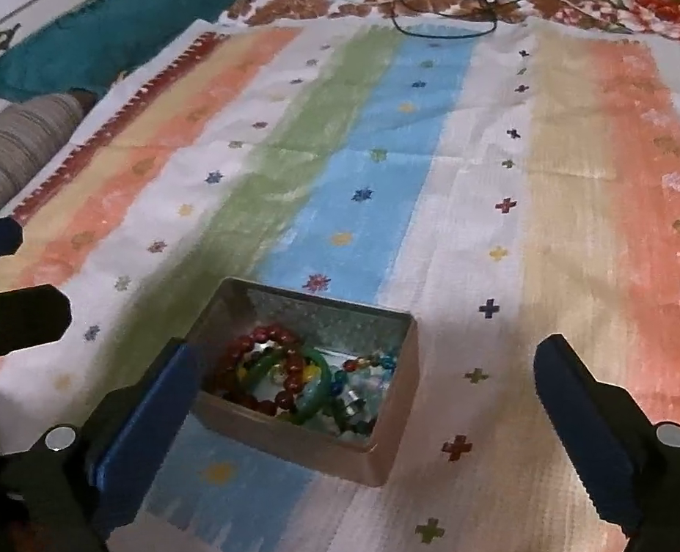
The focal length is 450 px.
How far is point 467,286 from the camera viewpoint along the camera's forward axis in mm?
345

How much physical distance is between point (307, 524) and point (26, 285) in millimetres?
419

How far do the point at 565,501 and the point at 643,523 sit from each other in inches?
8.31

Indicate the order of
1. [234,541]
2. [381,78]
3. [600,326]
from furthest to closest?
1. [381,78]
2. [600,326]
3. [234,541]

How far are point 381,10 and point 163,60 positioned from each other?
459mm

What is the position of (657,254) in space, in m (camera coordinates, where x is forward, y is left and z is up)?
(0.321, -0.273, 0.011)

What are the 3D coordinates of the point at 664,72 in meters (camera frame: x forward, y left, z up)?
(0.497, -0.487, 0.295)

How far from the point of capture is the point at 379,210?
0.423m

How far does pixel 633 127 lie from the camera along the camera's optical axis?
1.403ft

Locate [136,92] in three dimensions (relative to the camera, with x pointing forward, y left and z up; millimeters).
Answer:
(749, 396, 338)

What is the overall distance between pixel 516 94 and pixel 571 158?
147 millimetres

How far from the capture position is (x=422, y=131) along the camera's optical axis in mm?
487

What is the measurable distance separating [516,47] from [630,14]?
298mm

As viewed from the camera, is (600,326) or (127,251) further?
(127,251)

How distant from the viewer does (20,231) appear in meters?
0.187

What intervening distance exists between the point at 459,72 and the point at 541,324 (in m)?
0.415

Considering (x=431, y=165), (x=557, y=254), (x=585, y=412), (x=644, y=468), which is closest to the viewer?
(x=644, y=468)

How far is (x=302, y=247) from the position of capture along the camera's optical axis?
41.2cm

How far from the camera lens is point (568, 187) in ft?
1.273

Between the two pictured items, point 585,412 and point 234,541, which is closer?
point 585,412

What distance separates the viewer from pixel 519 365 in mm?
291

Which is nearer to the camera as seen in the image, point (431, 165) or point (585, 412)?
point (585, 412)

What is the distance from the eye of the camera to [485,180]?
416mm
